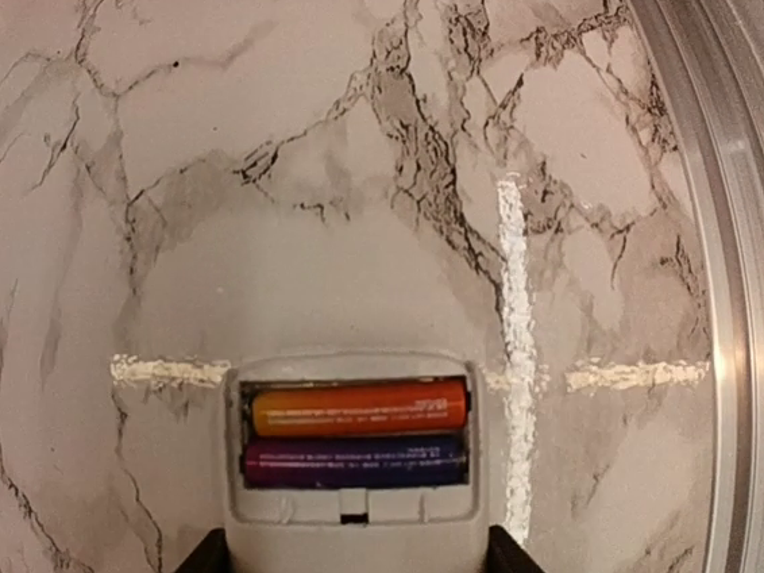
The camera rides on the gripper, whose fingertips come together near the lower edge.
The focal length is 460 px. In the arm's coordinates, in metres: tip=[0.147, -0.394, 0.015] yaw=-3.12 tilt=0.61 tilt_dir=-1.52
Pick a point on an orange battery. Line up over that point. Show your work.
Orange battery: pixel (417, 406)
Where the gripper would land: (357, 552)
Error right in the image ≈ 0.013 m
Error up in the image ≈ 0.034 m
Image right, in the arm's axes = (cos(yaw), sin(yaw)) = (cos(-3.12), sin(-3.12)) = (-1.000, -0.022)
Image up, in the arm's axes = (-sin(yaw), cos(yaw)) = (0.022, -1.000)
Move = error right × image right + error up × image up = 0.013 × (-1.000, -0.022) + 0.034 × (0.022, -1.000) = (-0.012, -0.034) m
Goal = tip + move = (0.147, -0.394) + (-0.012, -0.034) = (0.135, -0.428) m
Distance to move = √((-0.012)² + (-0.034)²) = 0.036 m
Lined up before the move (within 0.02 m)? 0.036 ≥ 0.02, so no
